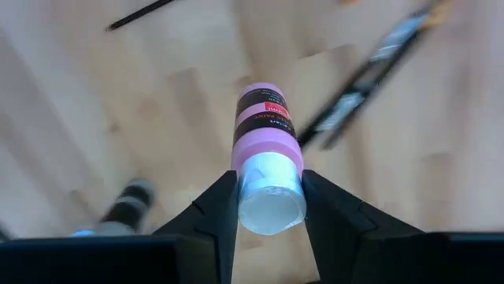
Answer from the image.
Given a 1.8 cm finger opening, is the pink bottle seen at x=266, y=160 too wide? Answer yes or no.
Yes
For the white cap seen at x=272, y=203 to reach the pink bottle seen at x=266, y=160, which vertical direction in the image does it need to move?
up
